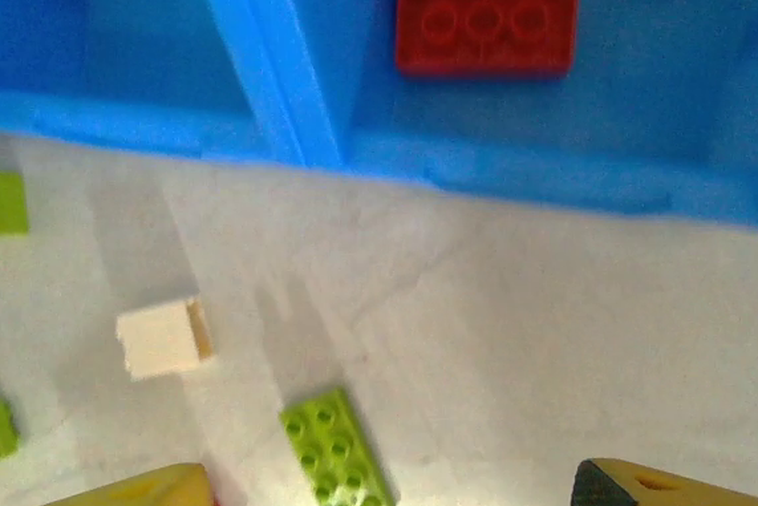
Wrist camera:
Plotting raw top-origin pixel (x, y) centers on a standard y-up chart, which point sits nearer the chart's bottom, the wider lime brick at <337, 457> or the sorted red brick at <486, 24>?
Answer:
The sorted red brick.
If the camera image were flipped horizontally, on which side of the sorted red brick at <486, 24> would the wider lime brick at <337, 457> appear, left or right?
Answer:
Right.
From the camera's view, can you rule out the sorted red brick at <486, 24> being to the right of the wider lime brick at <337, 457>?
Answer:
No.
